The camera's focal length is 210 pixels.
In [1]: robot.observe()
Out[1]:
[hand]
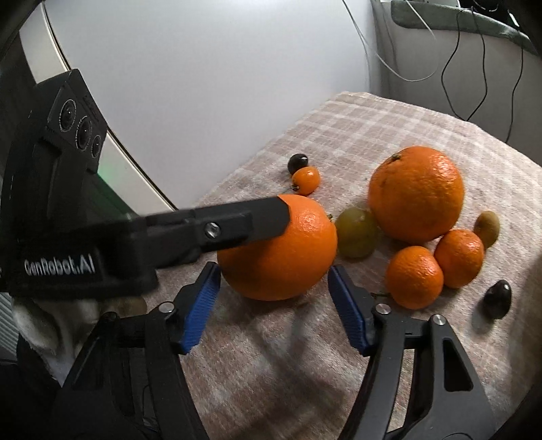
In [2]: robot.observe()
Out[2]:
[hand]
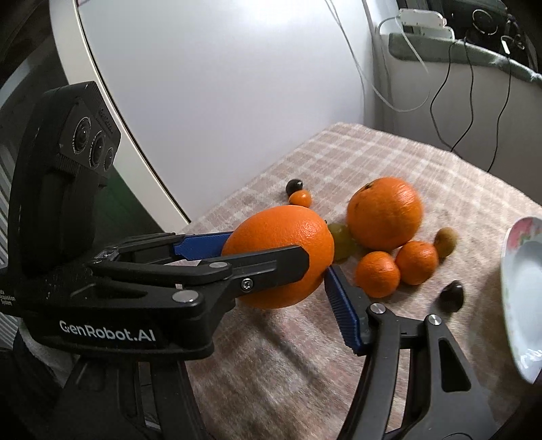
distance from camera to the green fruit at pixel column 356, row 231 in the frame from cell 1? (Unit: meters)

Around 0.127 m.

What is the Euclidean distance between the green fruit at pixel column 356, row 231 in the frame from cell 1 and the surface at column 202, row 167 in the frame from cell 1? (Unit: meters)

roughly 0.215 m

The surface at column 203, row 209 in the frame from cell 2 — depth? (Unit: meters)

Roughly 0.324 m.

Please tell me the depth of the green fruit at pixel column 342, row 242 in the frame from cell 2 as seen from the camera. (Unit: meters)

Close to 0.176 m.

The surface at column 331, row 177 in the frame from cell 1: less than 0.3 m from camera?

yes

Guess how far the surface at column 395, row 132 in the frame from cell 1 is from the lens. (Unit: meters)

Depth: 0.205 m.

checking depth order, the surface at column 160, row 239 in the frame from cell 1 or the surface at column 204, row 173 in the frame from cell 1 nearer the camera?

Going with the surface at column 160, row 239 in the frame from cell 1.

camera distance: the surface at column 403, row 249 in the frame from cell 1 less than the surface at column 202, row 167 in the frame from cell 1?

yes

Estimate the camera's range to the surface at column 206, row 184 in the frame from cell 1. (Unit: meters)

I'd say 0.279 m.

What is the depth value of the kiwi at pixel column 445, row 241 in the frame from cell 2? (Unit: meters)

0.138 m or so.

